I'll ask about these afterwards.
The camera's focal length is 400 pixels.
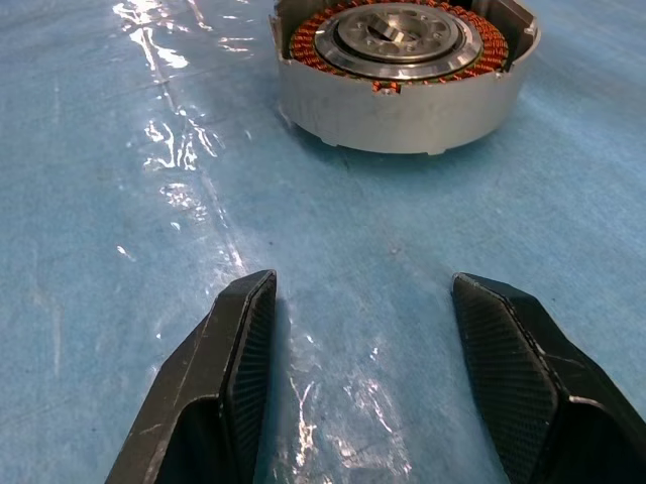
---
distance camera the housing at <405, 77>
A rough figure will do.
12 cm
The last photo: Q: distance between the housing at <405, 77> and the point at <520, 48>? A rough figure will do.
5 cm
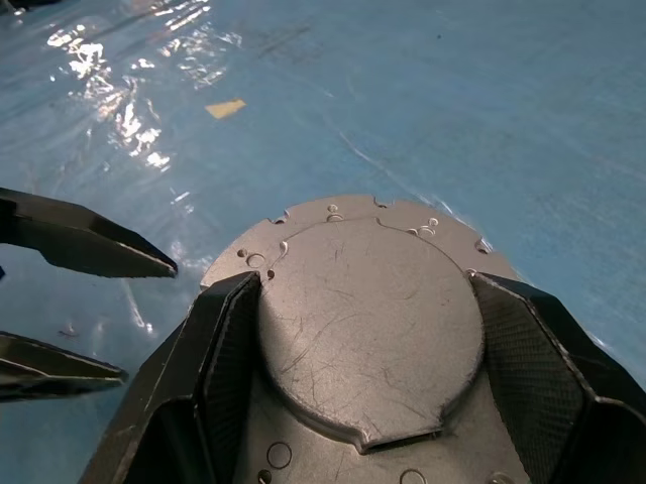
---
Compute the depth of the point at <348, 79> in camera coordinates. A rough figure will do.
28 cm
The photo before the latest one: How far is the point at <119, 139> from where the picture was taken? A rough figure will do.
16 cm
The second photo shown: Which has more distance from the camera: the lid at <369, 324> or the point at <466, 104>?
The point at <466, 104>
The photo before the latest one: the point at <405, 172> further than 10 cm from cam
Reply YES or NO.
YES
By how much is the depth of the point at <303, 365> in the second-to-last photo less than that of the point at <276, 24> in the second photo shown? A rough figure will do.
29 cm
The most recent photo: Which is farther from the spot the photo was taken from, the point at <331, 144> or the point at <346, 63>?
The point at <346, 63>
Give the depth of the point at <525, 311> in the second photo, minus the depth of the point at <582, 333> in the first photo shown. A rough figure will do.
-2 cm
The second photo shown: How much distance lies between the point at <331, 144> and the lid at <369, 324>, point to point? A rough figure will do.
17 cm
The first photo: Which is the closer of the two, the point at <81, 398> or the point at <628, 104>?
The point at <81, 398>
